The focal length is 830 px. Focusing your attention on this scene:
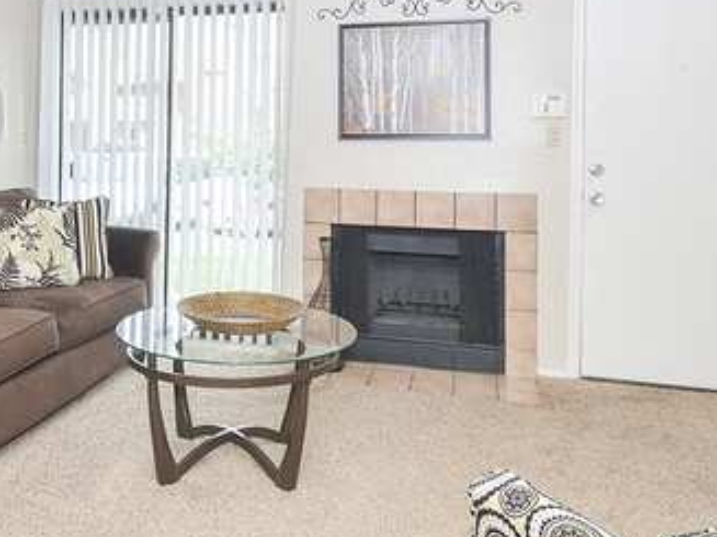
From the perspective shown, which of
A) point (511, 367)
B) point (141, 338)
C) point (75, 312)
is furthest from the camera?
point (511, 367)

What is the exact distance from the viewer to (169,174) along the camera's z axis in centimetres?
465

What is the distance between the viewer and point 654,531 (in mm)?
2591

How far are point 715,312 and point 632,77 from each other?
1208 millimetres

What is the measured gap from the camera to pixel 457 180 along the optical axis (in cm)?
444

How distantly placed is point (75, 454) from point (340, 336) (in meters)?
1.09

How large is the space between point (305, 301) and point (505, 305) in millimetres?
1035

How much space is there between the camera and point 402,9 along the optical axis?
4.45 metres

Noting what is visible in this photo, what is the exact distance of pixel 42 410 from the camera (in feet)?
10.2

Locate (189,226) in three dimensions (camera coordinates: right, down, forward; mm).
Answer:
(-964, -238, 4639)

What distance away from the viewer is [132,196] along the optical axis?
4691mm

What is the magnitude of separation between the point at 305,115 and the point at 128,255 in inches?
48.9

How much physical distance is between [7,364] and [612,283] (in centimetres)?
295

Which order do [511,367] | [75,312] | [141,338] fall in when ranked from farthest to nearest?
[511,367]
[75,312]
[141,338]

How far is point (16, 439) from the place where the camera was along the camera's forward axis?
10.00 ft

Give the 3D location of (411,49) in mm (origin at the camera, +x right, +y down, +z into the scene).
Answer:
(262, -1147, 4440)

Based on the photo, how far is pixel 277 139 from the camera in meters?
4.53

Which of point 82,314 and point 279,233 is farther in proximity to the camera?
point 279,233

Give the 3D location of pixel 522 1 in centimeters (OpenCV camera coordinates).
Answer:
(81, -135, 435)

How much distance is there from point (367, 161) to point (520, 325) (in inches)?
46.5

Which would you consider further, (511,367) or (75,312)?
(511,367)

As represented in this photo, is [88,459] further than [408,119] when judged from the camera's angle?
No

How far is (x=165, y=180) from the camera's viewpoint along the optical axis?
183 inches
